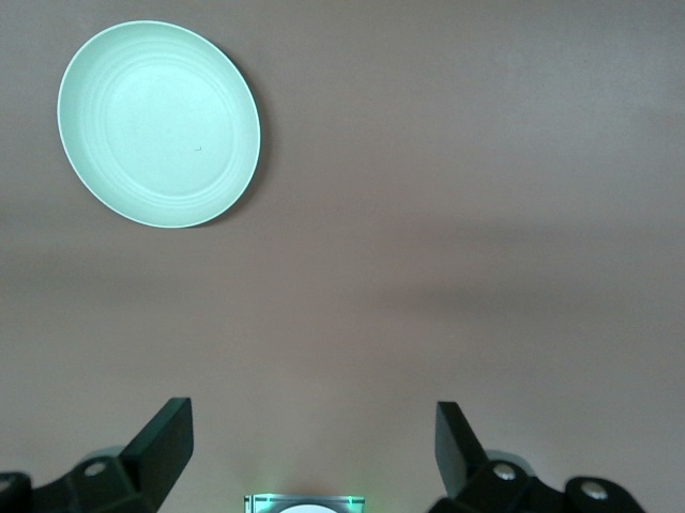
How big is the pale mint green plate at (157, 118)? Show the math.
Real size ≈ 22.6 cm
Opposite edges: (158, 21), (158, 226)
Apparent size = 226 − 21 = 205 px
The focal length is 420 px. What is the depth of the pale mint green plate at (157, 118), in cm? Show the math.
Distance from the camera = focal length × real size ÷ apparent size = 420 × 22.6 ÷ 205 = 46.3 cm
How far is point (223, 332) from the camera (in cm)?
57.1
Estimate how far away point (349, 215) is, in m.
0.527
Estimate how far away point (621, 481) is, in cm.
66.5
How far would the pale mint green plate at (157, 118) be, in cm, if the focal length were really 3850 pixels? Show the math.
Distance from the camera = focal length × real size ÷ apparent size = 3850 × 22.6 ÷ 205 = 424.4 cm
